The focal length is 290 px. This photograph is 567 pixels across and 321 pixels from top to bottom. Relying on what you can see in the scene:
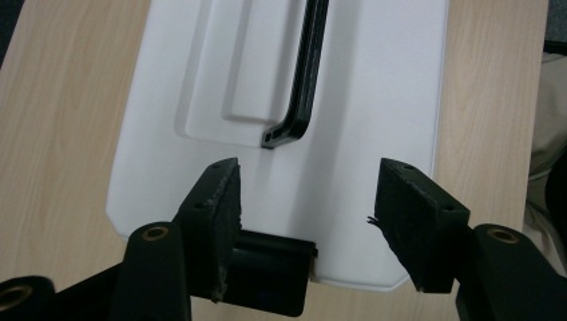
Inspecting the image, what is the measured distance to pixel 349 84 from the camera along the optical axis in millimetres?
158

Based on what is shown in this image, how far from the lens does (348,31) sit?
162 millimetres

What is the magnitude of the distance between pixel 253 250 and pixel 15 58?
0.416 meters

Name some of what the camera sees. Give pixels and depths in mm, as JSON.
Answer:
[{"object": "black latch", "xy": [268, 272], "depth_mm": 143}]

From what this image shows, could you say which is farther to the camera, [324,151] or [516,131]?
[516,131]

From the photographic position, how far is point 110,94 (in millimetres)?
334

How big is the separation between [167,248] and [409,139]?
0.427ft

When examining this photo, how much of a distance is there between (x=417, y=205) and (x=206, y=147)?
116mm

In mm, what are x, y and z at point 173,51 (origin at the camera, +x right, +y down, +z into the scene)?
(-66, -65, 172)

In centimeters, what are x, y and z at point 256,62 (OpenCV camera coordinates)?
(-1.6, -5.7, 16.9)

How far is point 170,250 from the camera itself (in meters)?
0.062

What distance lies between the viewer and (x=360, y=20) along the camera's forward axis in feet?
0.531

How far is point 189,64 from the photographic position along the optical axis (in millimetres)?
172

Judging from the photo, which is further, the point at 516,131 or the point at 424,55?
the point at 516,131

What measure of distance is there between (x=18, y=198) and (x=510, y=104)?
54.1cm

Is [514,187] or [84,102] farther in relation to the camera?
[84,102]

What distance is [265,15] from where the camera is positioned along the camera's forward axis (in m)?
0.172

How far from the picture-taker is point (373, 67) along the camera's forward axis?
0.158 m
